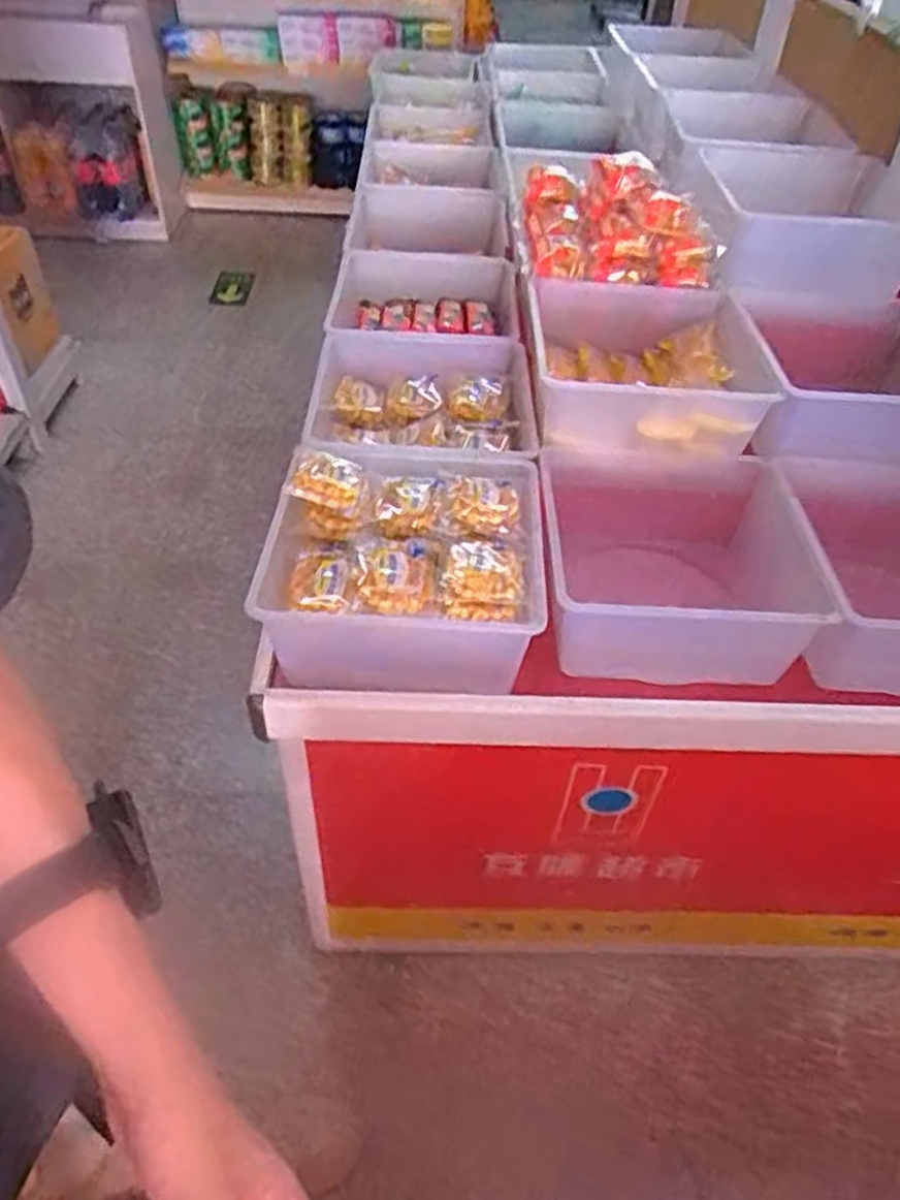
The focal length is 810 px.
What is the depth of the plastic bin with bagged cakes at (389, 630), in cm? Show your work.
Edge pixels: (250, 584), (546, 584)
Real size ≈ 33.5 cm
Size in pixels = 546 − 250 = 296 px
Distance from the camera = focal length × real size ÷ size in pixels = 810 × 33.5 ÷ 296 = 91.7 cm
